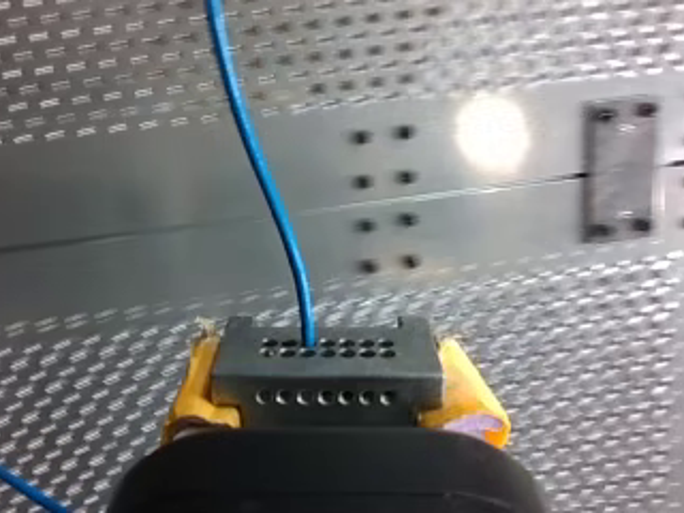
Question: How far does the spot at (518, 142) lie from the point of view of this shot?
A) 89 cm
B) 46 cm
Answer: B

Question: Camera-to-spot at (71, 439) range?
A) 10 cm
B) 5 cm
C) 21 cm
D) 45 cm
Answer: D

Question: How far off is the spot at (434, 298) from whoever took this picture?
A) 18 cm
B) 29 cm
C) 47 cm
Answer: C

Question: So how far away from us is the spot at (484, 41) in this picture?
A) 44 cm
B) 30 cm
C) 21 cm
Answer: A

